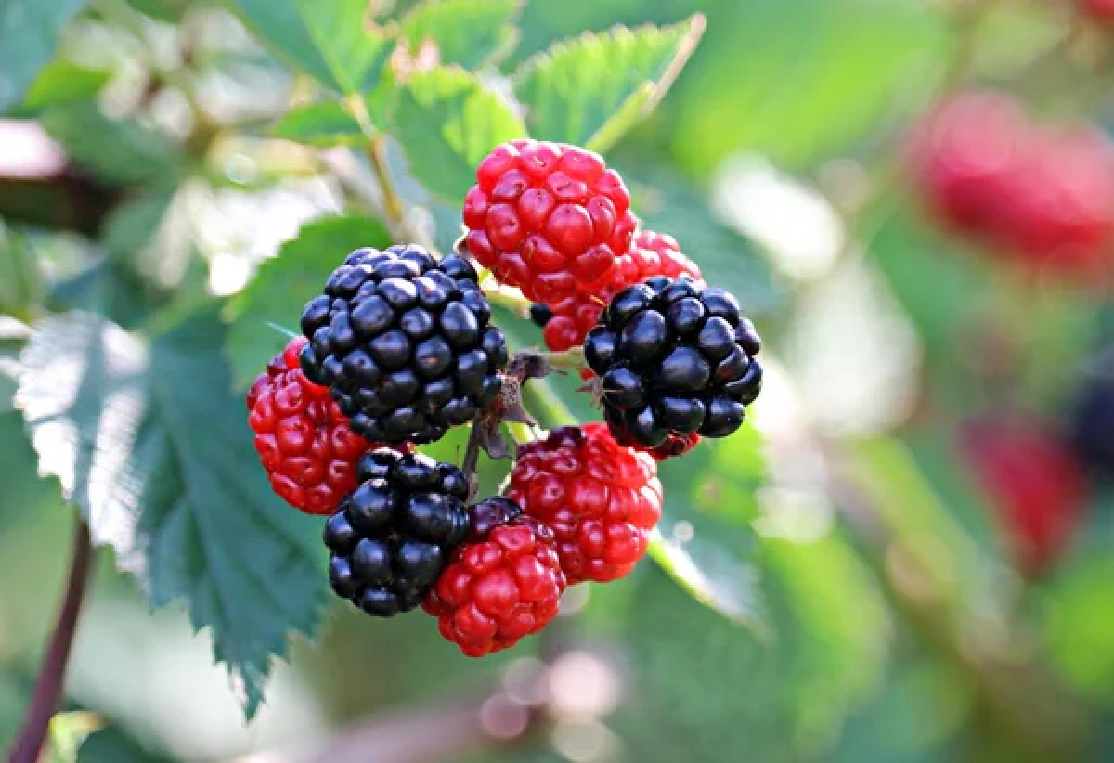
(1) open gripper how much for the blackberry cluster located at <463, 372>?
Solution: about 47 mm
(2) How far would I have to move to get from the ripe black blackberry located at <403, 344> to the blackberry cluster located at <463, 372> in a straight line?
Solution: about 6 mm
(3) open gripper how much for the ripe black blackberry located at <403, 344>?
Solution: about 19 mm
